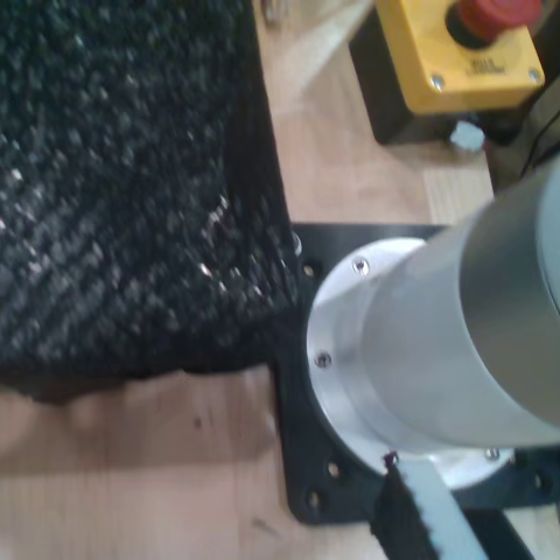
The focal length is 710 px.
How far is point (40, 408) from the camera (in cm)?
32.4
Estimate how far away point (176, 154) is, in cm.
26.5
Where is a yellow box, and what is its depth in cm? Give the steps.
Location: (454, 46)
Edges: (391, 58), (538, 58)
Apparent span = 538 - 391 = 147 px
Physical span ~ 7.0 cm
Distance = focal length * physical span / apparent span = 710 * 7.0 / 147 = 33.8 cm
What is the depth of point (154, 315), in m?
0.246
